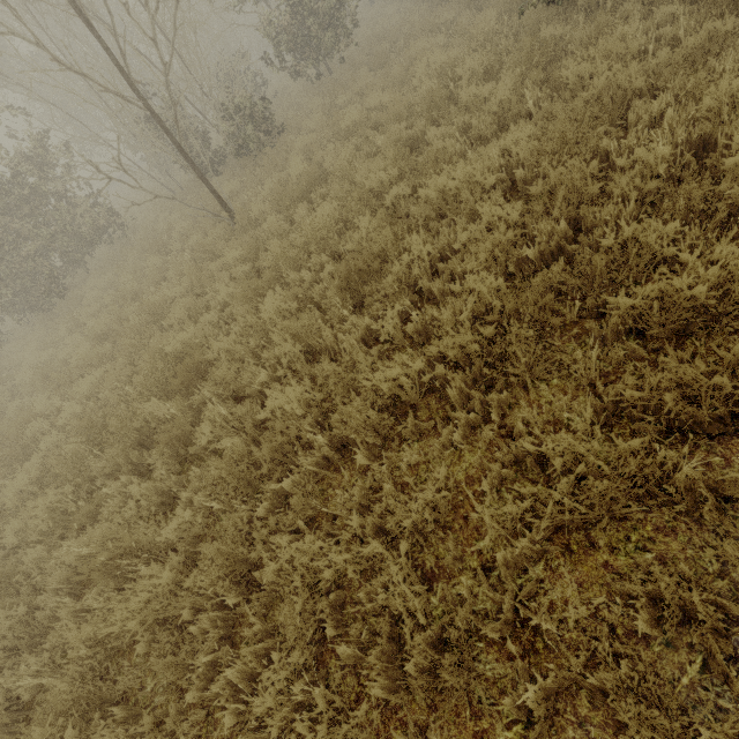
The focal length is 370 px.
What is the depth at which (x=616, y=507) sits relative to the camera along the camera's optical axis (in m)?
2.24

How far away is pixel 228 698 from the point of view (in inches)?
108

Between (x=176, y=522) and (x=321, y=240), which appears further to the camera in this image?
(x=321, y=240)

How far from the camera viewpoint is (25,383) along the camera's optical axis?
867 cm

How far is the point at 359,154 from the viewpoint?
7598mm

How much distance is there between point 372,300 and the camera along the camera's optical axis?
477cm

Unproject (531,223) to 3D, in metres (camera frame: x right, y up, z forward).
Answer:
(1.88, 1.69, 4.29)

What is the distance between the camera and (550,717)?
2031 millimetres

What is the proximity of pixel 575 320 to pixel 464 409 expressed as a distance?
132 centimetres

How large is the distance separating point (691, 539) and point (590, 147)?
164 inches

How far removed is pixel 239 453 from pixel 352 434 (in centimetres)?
151

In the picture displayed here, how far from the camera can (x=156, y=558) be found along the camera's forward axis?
421 centimetres

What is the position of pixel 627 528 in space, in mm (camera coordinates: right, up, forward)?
(1645, -1012, 2355)

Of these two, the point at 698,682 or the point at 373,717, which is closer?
the point at 698,682

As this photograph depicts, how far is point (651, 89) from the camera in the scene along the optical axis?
15.1 feet

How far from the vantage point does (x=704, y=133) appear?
368 cm

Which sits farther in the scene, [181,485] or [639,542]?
[181,485]

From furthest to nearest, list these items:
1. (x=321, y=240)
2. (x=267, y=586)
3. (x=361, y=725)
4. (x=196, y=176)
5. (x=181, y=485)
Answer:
(x=196, y=176) → (x=321, y=240) → (x=181, y=485) → (x=267, y=586) → (x=361, y=725)

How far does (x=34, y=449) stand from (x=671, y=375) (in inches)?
381

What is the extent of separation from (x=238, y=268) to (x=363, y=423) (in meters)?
4.94

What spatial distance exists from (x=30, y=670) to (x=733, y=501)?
240 inches

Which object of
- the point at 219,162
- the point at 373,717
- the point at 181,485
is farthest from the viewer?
the point at 219,162

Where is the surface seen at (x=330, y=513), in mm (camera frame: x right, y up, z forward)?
(-363, -1349, 3467)
